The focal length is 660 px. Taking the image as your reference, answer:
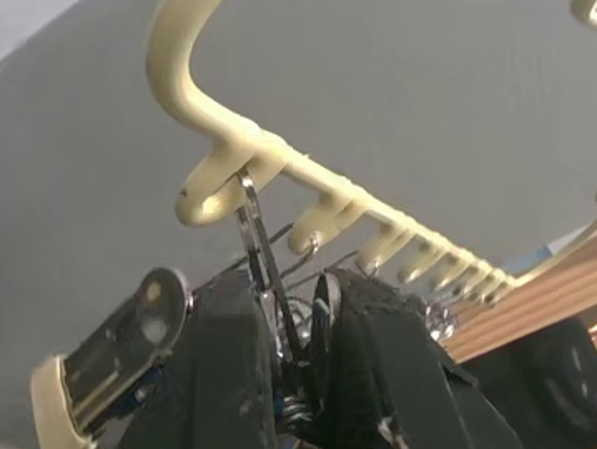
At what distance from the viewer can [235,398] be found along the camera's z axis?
66mm

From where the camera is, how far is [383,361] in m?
0.075

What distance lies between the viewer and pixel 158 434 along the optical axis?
6.6 cm

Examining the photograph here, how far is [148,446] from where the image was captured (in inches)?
2.57

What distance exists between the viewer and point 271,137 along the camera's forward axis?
0.324ft

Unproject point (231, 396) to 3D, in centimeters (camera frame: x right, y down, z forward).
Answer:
(-0.7, 1.8, 6.7)

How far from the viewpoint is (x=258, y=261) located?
0.096 m

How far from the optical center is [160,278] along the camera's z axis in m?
0.114

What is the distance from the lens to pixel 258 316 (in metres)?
0.079

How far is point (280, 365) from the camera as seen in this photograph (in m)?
0.092
